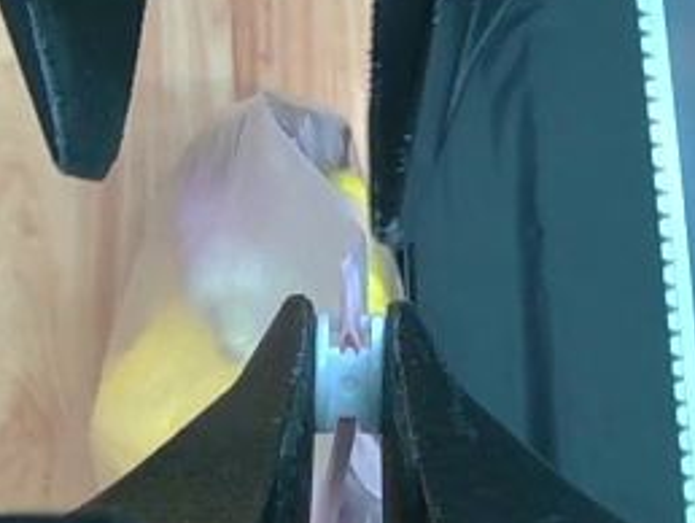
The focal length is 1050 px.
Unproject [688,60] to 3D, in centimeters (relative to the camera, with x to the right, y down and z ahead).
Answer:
(16.3, -9.6, 49.6)

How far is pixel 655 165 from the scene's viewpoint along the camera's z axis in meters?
0.49

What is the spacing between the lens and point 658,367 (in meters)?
0.48

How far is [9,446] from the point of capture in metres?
0.46

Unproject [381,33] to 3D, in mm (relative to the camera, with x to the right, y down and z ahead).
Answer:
(4, -26, 121)

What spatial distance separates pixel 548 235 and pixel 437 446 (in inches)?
15.64

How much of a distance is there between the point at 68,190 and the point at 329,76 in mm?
129

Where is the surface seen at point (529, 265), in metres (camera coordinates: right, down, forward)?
(0.083, 0.001, 0.480)

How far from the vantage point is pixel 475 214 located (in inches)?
18.92

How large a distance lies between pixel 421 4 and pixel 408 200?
0.101 feet

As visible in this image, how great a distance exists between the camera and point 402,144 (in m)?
0.13

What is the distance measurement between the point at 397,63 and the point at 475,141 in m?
0.37

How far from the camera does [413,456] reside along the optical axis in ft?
0.31

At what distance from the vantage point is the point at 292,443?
10.2 centimetres

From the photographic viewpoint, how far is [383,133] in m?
0.13

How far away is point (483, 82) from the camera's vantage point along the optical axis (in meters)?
0.49
